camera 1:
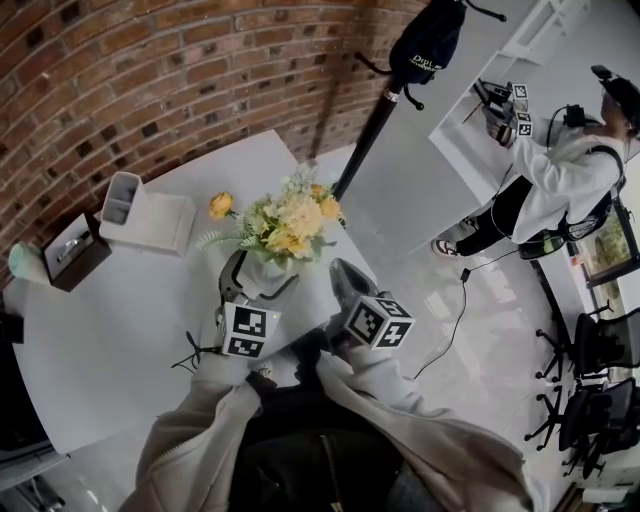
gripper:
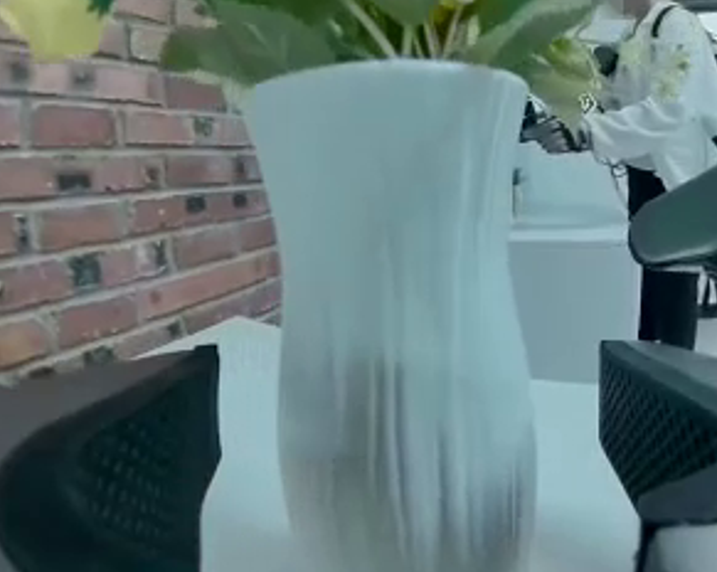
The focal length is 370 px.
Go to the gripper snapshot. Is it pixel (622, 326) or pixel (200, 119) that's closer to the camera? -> Pixel (200, 119).
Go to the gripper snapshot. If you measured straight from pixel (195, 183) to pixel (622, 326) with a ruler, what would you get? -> About 0.980 metres.
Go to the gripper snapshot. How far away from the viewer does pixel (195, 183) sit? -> About 0.546 metres.
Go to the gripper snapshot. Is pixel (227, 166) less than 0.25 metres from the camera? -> No.
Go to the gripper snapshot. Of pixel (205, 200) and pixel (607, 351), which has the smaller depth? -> Pixel (607, 351).
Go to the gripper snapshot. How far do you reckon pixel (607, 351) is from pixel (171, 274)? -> About 0.567 metres.
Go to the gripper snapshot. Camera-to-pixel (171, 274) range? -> About 0.539 metres.
